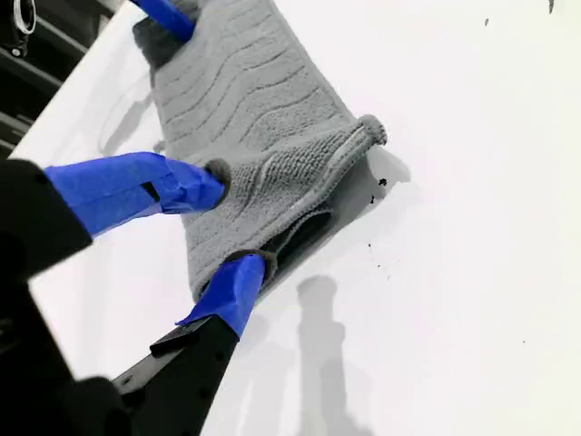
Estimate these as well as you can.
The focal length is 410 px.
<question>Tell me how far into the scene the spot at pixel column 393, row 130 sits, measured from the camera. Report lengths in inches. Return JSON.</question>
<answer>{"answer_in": 6.5}</answer>
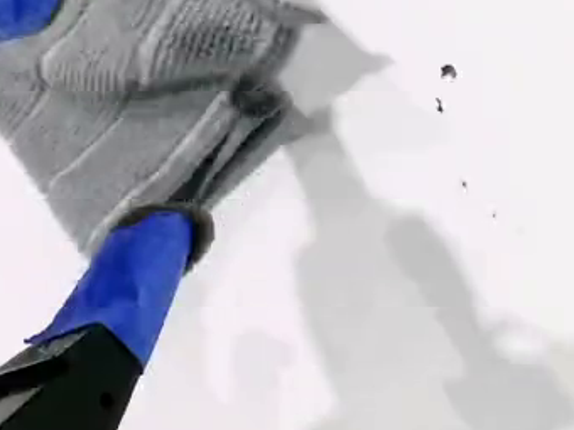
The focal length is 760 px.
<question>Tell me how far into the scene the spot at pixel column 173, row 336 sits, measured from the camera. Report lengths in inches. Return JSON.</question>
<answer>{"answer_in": 8.9}</answer>
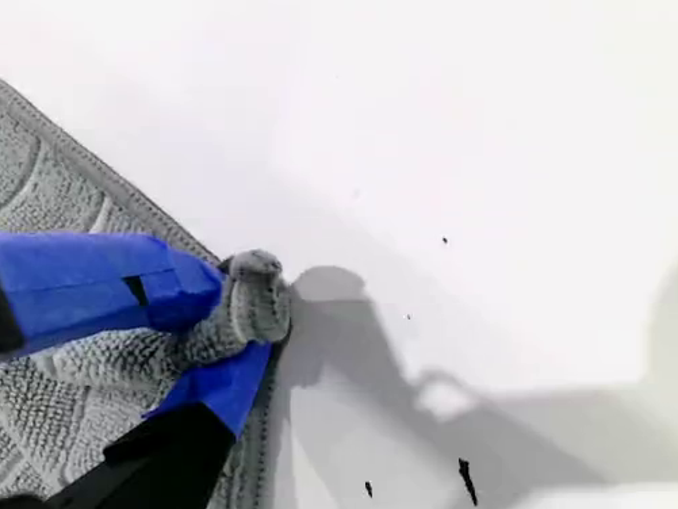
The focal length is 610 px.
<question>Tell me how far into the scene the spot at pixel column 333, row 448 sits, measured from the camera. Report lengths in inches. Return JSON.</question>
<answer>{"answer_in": 5.5}</answer>
